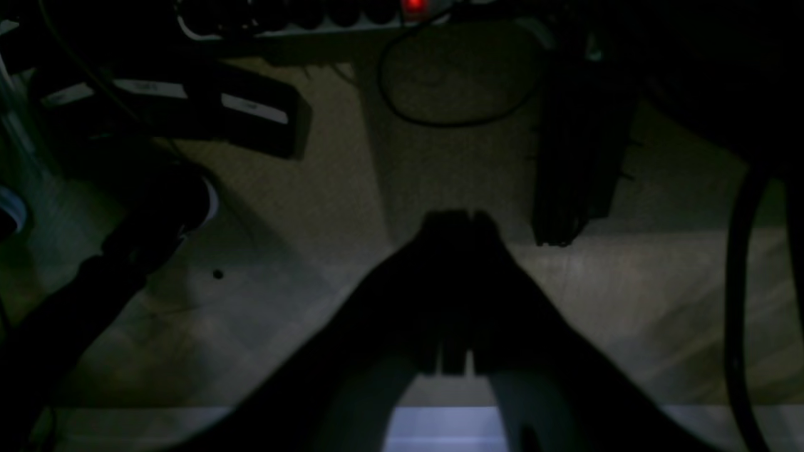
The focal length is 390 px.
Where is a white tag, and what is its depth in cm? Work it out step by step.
Pixel: (233, 102)
Edges: (221, 99), (287, 118)
Apparent size = √((287 − 221)² + (118 − 99)²) = 69 px
True size ≈ 9.6 cm
Distance = focal length × true size / apparent size = 390 × 9.6 / 69 = 54.3 cm
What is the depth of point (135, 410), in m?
1.124
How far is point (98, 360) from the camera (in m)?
1.001
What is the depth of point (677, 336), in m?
0.832
